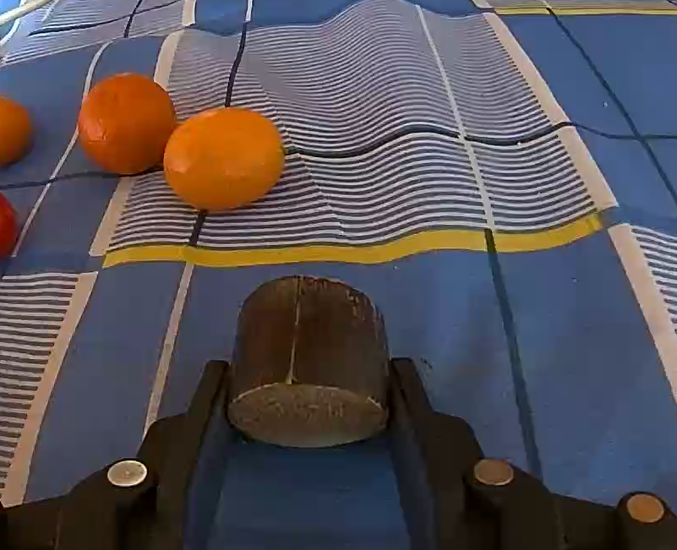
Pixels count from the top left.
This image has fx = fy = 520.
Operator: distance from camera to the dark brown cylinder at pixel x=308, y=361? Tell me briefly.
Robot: Somewhere near 0.100 meters.
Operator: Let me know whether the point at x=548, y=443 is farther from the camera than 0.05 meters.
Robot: Yes.
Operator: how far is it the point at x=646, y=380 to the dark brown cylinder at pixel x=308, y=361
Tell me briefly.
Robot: Looks like 0.087 meters.
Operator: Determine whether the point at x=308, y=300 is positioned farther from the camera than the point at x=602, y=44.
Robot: No.
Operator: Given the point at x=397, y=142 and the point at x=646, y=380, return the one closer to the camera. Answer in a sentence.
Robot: Pretty sure it's the point at x=646, y=380.
